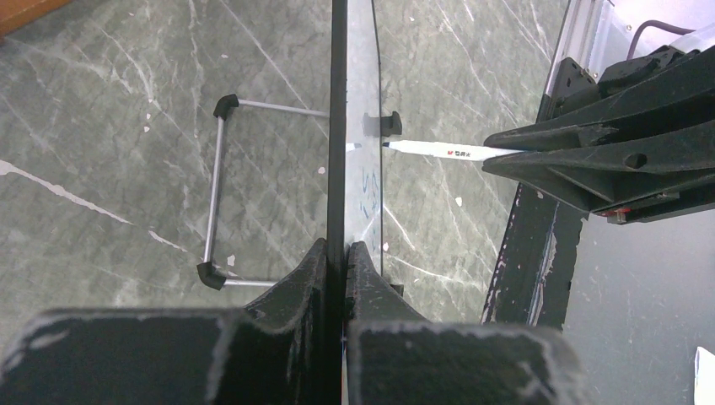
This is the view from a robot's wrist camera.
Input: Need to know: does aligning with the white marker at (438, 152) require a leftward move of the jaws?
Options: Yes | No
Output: No
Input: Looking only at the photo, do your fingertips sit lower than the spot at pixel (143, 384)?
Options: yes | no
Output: no
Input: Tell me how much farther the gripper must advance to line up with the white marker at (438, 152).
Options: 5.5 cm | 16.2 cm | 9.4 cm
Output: 9.4 cm
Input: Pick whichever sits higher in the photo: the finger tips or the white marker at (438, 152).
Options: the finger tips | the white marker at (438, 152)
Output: the white marker at (438, 152)
